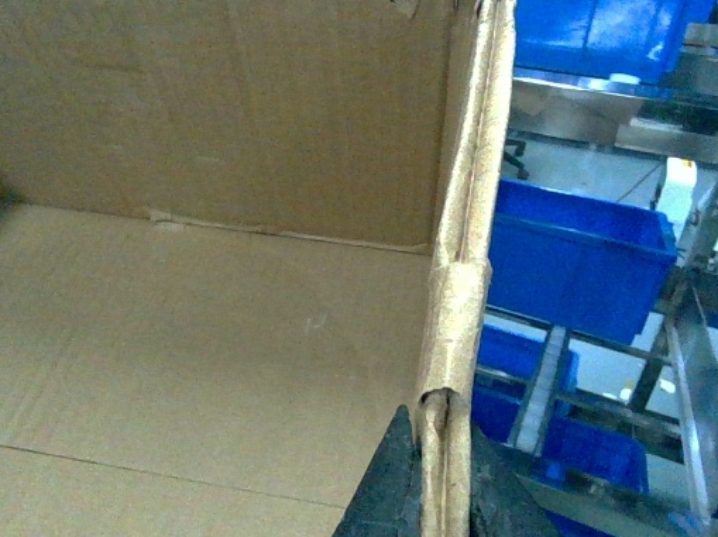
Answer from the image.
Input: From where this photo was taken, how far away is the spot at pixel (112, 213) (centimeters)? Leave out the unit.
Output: 36.0
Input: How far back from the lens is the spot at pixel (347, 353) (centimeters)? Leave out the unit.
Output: 29.3
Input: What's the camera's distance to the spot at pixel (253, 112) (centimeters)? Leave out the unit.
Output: 26.3
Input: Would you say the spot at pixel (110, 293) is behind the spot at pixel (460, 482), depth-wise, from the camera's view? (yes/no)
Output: yes
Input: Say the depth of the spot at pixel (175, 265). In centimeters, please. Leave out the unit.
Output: 33.4
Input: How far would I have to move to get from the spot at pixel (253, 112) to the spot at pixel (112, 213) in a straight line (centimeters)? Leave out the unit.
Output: 14.9
